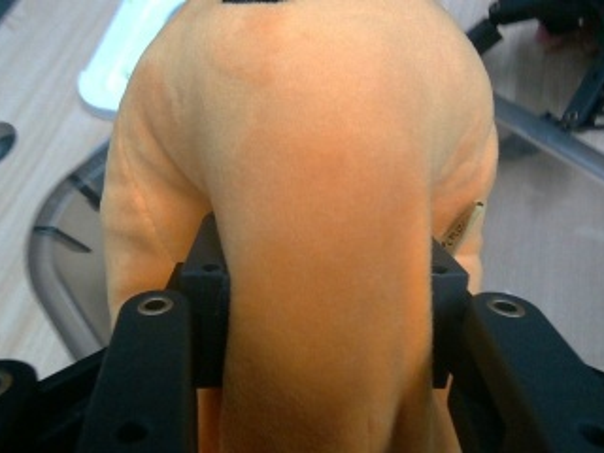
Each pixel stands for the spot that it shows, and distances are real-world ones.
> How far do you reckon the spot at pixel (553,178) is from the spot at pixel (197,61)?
26.8 cm.
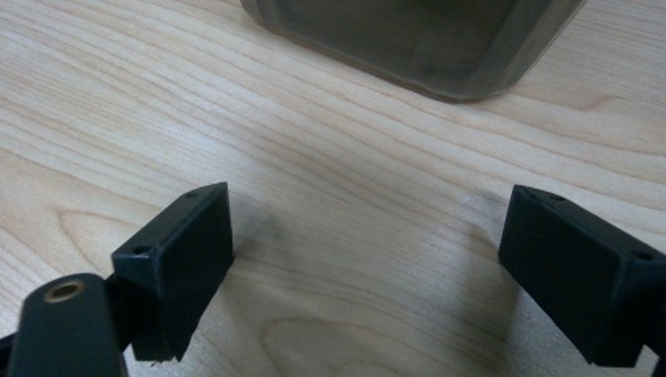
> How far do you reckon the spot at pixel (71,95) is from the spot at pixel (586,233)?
16.8 cm.
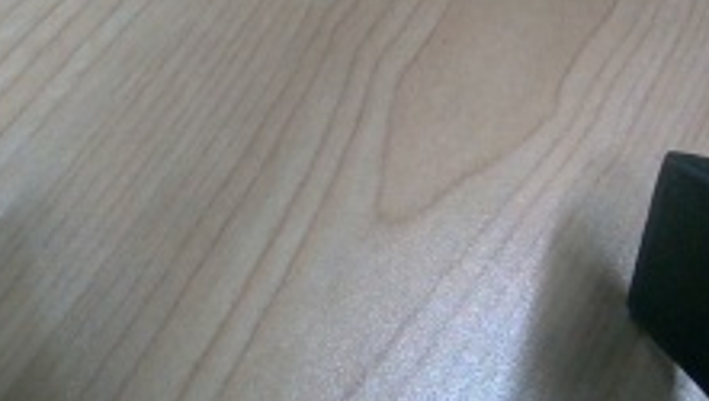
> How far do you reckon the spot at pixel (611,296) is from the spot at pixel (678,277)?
1.8 cm.
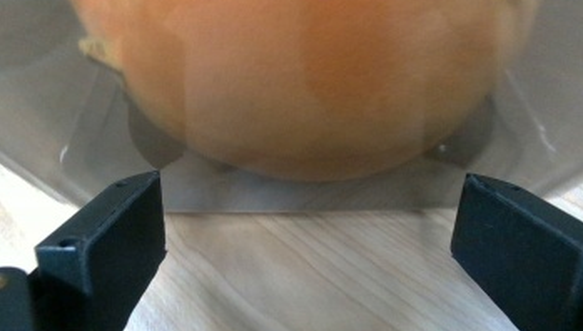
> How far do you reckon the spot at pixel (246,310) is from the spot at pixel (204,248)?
2.6 cm.
